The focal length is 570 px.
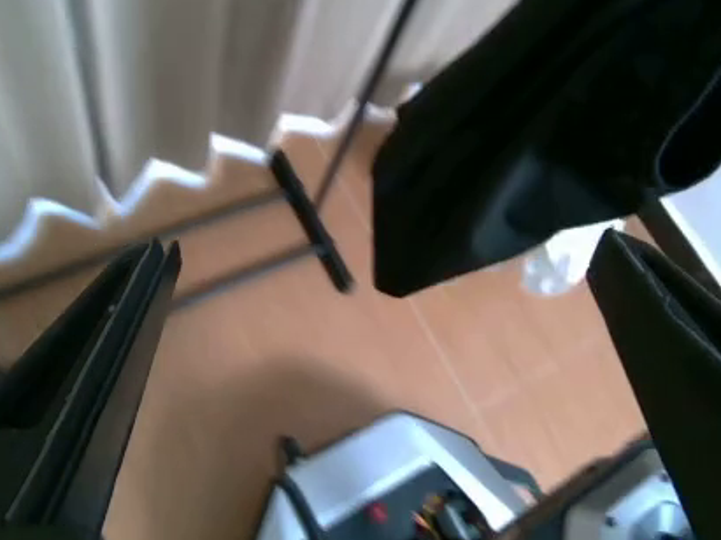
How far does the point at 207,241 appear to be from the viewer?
1311mm

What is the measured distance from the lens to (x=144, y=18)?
0.887m

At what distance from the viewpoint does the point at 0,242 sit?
114.9cm

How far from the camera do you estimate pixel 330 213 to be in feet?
4.726

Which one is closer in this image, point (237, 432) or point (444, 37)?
point (237, 432)

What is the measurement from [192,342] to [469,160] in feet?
2.742

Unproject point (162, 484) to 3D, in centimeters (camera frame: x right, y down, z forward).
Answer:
(-38.3, 41.4, 108.5)

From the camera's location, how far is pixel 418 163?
60.7 cm

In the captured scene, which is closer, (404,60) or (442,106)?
(442,106)

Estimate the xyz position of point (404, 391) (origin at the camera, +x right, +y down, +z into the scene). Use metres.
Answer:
(0.098, 0.276, 1.307)

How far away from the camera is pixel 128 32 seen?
0.869 meters

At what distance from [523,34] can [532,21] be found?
0.011 metres

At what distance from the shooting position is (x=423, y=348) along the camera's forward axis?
1367 mm

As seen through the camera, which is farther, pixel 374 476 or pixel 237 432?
pixel 237 432

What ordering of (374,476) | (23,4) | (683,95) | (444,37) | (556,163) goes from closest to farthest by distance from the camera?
(683,95) < (556,163) < (23,4) < (374,476) < (444,37)

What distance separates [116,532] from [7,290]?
0.525m

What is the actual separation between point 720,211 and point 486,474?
3.477 ft

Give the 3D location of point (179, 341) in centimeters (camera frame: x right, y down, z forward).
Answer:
(-38.4, 15.0, 120.3)

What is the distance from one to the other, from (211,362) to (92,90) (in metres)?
0.581

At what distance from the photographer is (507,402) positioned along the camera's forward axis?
4.513ft

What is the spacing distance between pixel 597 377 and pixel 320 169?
2.909 ft

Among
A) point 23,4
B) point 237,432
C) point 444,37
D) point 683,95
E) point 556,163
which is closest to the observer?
point 683,95

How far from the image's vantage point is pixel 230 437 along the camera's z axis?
1157mm
